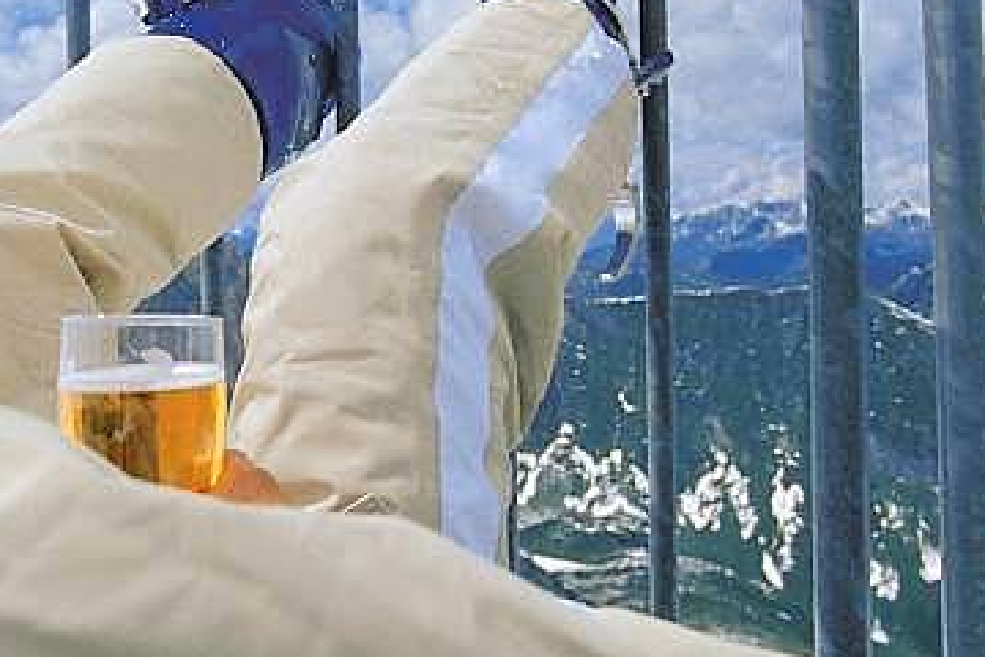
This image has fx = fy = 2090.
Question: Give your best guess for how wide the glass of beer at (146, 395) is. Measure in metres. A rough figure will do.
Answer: Around 0.09 metres.

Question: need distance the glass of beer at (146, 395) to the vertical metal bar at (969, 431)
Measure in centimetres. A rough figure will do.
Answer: Around 74 centimetres.

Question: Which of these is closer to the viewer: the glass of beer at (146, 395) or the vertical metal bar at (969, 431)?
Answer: The glass of beer.

